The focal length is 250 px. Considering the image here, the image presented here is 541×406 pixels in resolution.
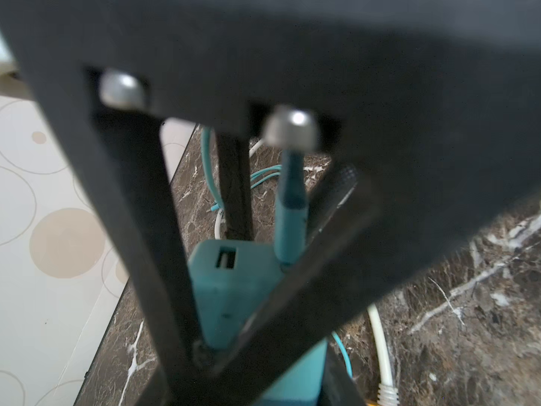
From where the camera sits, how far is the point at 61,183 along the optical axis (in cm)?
37.3

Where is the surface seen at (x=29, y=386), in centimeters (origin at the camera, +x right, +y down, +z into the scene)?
(-34.2, 24.3, 32.6)

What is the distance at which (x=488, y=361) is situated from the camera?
17.7cm

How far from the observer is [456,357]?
0.184 m

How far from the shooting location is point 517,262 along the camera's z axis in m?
0.194

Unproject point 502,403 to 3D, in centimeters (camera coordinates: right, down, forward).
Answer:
(13.8, 11.2, 16.6)

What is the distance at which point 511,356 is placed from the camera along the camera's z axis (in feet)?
0.570

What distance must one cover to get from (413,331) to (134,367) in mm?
326

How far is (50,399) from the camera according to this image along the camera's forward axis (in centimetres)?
34.3

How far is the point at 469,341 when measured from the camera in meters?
0.185

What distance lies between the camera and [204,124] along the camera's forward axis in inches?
1.35

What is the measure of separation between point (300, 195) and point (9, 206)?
45.4cm

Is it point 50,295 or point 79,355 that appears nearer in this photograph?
point 50,295

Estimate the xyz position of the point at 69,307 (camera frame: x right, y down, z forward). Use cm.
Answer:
(-32.2, 15.6, 37.3)

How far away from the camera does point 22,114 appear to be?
13.21 inches

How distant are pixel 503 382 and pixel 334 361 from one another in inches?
6.50

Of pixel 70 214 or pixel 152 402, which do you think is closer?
pixel 152 402

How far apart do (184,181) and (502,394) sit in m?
0.459

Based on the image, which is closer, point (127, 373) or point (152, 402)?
point (152, 402)

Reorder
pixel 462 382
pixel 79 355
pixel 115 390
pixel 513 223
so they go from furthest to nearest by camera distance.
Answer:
pixel 79 355, pixel 115 390, pixel 513 223, pixel 462 382

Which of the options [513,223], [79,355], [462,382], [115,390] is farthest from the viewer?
[79,355]

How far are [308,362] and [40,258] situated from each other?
453 mm

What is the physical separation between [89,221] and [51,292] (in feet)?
0.368
